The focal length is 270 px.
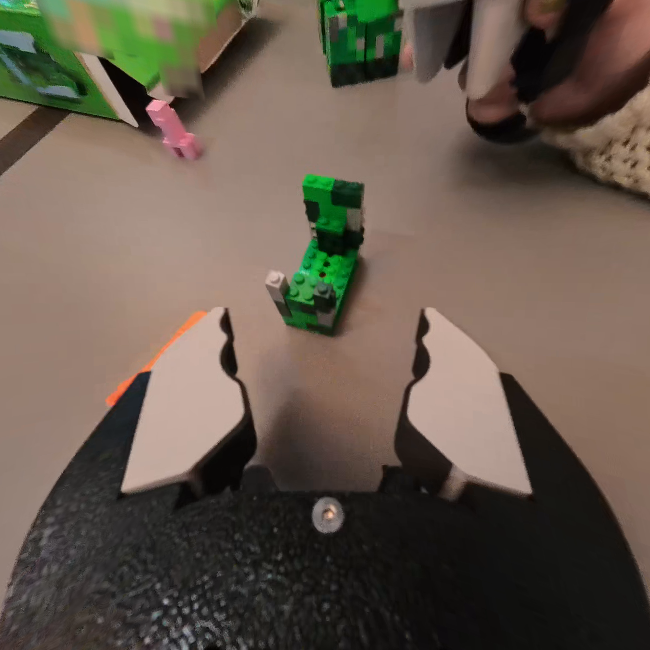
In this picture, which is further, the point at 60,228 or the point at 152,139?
the point at 152,139

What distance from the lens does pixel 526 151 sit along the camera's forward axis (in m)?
0.22

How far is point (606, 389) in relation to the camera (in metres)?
0.15

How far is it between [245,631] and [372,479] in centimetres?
11.2

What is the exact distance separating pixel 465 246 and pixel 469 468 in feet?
0.55

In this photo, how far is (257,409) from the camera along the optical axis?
6.15 inches

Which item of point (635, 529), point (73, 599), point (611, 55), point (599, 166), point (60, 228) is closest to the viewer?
point (73, 599)

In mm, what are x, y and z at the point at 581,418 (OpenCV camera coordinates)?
(133, 48, 141)

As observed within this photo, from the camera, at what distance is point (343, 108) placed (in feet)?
0.86

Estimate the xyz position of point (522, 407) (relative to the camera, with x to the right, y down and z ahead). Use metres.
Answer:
(0.054, 0.023, 0.075)

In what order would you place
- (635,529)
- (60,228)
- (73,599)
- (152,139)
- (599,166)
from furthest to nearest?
(152,139)
(60,228)
(599,166)
(635,529)
(73,599)

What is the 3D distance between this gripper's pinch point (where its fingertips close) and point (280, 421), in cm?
6.9

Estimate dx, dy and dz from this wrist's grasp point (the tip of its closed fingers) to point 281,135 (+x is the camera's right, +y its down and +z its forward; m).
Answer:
(-0.041, -0.166, 0.108)

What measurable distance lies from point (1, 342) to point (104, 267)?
80 mm

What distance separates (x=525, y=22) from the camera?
120 millimetres

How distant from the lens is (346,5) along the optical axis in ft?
0.78

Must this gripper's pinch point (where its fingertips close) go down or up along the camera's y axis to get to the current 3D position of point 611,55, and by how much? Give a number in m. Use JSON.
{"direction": "up", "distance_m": 0.135}

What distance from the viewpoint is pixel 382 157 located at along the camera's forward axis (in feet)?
0.75

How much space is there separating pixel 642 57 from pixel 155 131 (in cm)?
36.3

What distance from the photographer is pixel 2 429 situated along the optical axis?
6.37 inches

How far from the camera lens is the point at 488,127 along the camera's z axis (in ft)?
0.61

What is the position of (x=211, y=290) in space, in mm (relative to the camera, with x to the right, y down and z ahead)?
(-79, -24, 191)

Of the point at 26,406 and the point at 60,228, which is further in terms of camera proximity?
the point at 60,228

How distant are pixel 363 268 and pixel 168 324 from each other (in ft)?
0.45

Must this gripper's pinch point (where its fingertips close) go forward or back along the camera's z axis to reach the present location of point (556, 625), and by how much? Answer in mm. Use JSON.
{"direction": "back", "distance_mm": 106}

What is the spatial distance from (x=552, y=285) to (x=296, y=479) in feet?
0.63

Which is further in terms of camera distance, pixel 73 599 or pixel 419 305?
pixel 419 305
